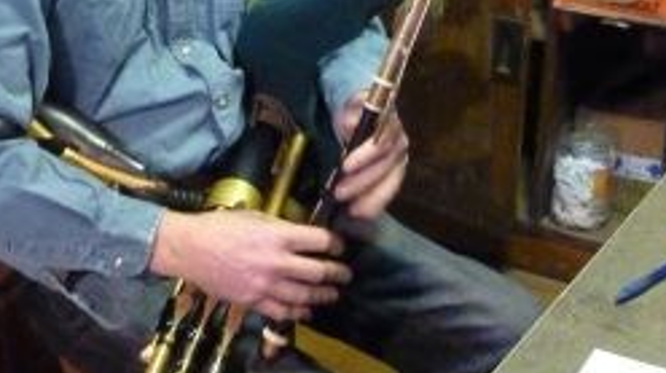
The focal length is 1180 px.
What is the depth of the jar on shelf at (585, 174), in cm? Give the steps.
Opposite edges: (585, 128), (578, 232)
Actual span: about 20.2 cm
Span in pixels = sqrt((585 - 578)^2 + (232 - 128)^2) = 104 px
Depth = focal length * actual span / span in pixels = 1180 * 20.2 / 104 = 229.2 cm
